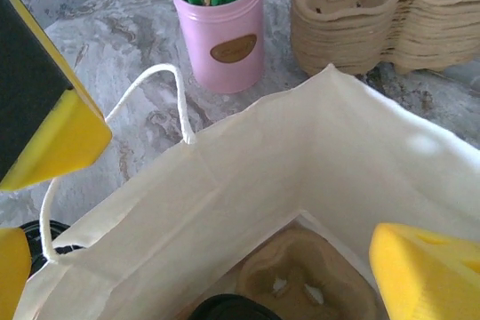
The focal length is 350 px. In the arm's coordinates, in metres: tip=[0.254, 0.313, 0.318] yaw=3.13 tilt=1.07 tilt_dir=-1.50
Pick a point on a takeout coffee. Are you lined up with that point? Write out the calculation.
Takeout coffee: at (224, 312)
Spot straight below the gripper: (244, 314)
Error right in the image ≈ -0.014 m
Error up in the image ≈ 0.001 m
Image right, in the arm's axes = (cos(yaw), sin(yaw)) = (cos(3.13), sin(3.13)) = (-1.000, 0.012)
Image up, in the arm's axes = (-sin(yaw), cos(yaw)) = (-0.012, -1.000)
Move = error right × image right + error up × image up = -0.014 × (-1.000, 0.012) + 0.001 × (-0.012, -1.000) = (0.014, -0.001) m
New position = tip + move = (0.254, 0.313) + (0.014, -0.001) = (0.268, 0.312) m
Distance to move = √(0.014² + (-0.001)²) = 0.014 m
Lined up (within 0.02 m)? 0.014 < 0.02, so yes
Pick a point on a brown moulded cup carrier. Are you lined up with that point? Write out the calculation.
Brown moulded cup carrier: at (307, 284)
Spot straight below the gripper: (244, 314)
Error right in the image ≈ 0.056 m
Error up in the image ≈ 0.030 m
Image right, in the arm's axes = (cos(yaw), sin(yaw)) = (cos(3.13), sin(3.13)) = (-1.000, 0.012)
Image up, in the arm's axes = (-sin(yaw), cos(yaw)) = (-0.012, -1.000)
Move = error right × image right + error up × image up = 0.056 × (-1.000, 0.012) + 0.030 × (-0.012, -1.000) = (-0.056, -0.029) m
New position = tip + move = (0.254, 0.313) + (-0.056, -0.029) = (0.198, 0.284) m
Distance to move = √((-0.056)² + (-0.029)²) = 0.063 m
Lined up (within 0.02 m)? 0.063 ≥ 0.02, so no
